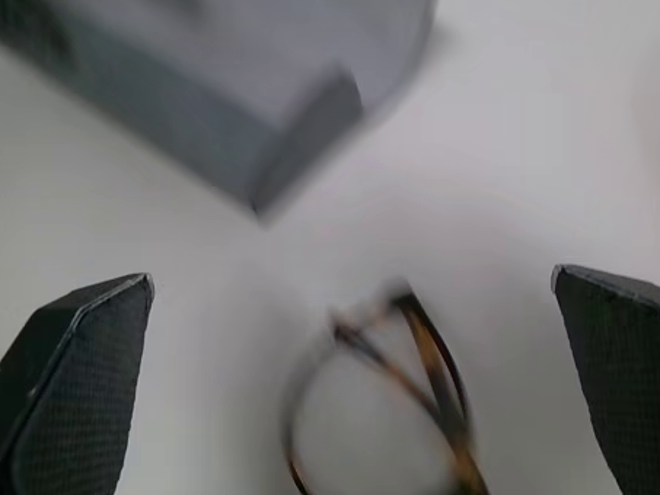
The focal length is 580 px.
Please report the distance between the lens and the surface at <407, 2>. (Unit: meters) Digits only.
0.230

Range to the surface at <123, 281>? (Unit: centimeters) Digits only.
8.9

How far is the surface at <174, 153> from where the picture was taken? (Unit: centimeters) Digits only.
20.0

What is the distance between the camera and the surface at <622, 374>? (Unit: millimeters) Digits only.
81

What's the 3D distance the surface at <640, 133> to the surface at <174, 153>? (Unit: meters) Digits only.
0.169

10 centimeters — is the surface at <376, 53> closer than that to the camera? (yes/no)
no

